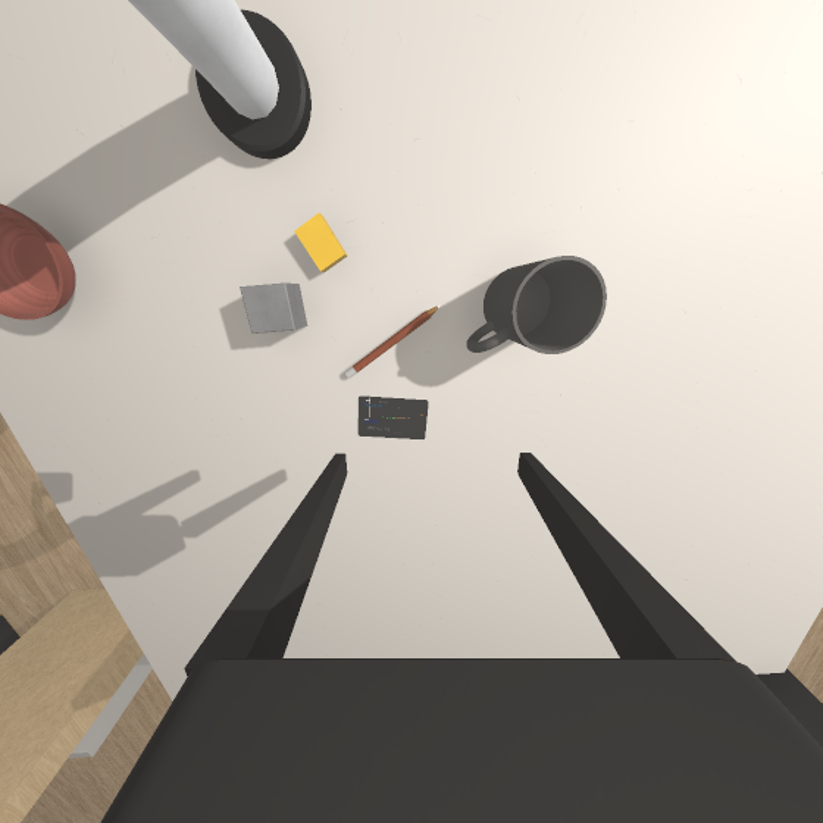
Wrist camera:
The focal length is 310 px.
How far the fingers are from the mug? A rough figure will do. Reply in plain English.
Measured at the fingertips, my distance to the mug is 26cm.
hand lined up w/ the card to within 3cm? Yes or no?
No
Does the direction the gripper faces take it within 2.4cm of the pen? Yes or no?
No
